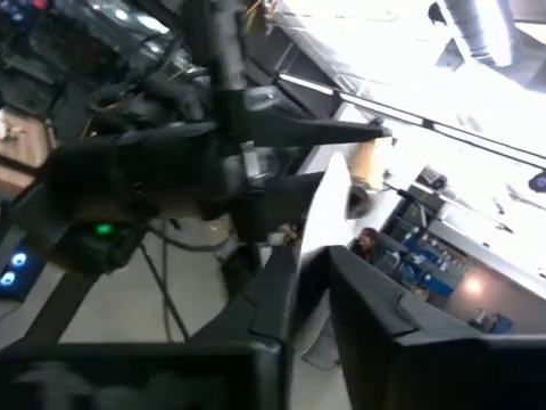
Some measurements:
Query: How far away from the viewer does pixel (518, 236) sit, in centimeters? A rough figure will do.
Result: 371 centimeters
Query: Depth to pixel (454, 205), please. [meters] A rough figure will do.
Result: 3.93 meters
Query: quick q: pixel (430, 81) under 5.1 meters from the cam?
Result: yes
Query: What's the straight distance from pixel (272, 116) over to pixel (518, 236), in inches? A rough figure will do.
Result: 171 inches
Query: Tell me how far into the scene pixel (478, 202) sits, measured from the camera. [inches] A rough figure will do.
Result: 152 inches
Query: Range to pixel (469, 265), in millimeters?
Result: 3856 millimeters
